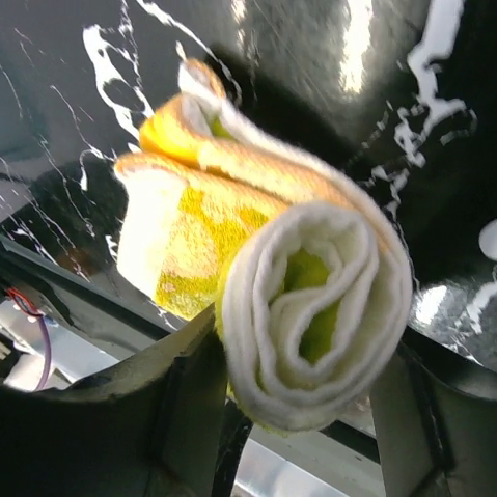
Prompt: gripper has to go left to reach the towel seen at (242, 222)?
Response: yes

